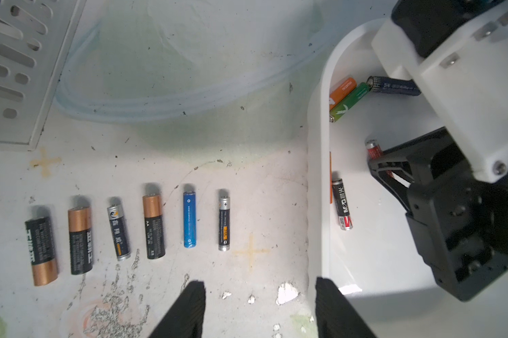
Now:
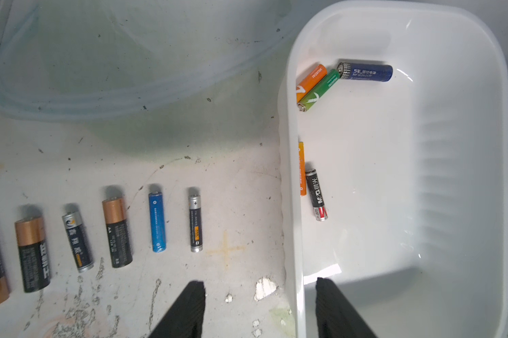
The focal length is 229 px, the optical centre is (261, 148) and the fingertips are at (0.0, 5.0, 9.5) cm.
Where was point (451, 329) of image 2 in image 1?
out of view
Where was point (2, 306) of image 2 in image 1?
[51, 285]
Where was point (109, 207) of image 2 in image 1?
[148, 203]
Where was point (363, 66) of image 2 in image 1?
[393, 81]
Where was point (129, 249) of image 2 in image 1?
[163, 242]
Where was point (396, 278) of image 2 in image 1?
[422, 296]
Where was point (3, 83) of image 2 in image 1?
[67, 88]
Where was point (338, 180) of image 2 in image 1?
[364, 191]
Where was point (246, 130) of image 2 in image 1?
[276, 138]
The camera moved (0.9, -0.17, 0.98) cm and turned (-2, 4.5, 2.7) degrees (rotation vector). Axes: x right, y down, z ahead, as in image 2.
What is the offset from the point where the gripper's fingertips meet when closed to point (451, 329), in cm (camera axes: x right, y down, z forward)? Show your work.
Match in image 1: out of view, so can't triangulate
Depth by eye ≈ 18.3 cm
Right of the camera ≈ 15.3 cm
Down from the camera ≈ 13.6 cm
From the fingertips = (right, down, depth) − fingertips = (15.3, 13.6, 18.3) − (0.0, 5.0, 9.5) = (15.3, 8.6, 8.8) cm
Is that point where the fingertips would close? no
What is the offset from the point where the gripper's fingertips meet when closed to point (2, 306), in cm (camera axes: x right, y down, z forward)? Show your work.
Match in image 1: (51, 285)
Lens distortion: small
With the camera's turn undone = (51, 285) rotated by (2, -4.5, -2.7) degrees = (28, 295)
Shift in x = 28 − 2 = 26 px
Pixels from centre = 28 − 261 = -233 px
Depth = (focal length × move right − pixels from centre × move ahead) ÷ shift = (229 × 0.9 − (-233) × 0.98) ÷ 26 = (206.1 − (-228.34)) ÷ 26 = 434.44 ÷ 26 = 16.7 cm
Right of the camera ≈ -19.0 cm
Down from the camera ≈ 10.9 cm
From the fingertips = (right, down, depth) − fingertips = (-19.0, 10.9, 16.7) − (0.0, 5.0, 9.5) = (-19.0, 5.9, 7.2) cm
Is that point where the fingertips would close? no
